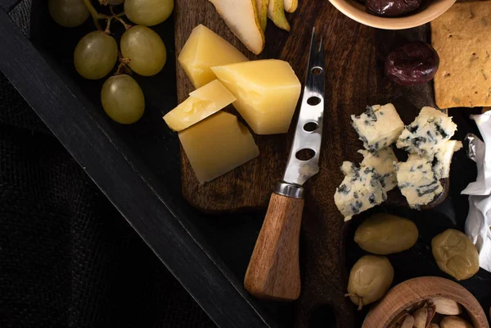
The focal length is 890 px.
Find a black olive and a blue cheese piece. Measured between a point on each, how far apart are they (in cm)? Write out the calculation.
Black olive: at (412, 64), depth ≈ 43.8 cm
Blue cheese piece: at (426, 133), depth ≈ 43.8 cm
Gap in the image plane ≈ 3.5 cm
Depth gap = 43.8 − 43.8 = 0.0 cm
Straight-line distance = √(gap in the image plane² + depth gap²) = √(3.5² + 0.0²) = 3.5 cm
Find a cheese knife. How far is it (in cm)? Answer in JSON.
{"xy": [288, 195], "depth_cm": 42.8}
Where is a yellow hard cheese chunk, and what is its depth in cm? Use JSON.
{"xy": [263, 93], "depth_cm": 42.8}
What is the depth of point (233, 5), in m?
0.445
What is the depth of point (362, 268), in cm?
44.3
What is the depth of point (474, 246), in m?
0.453
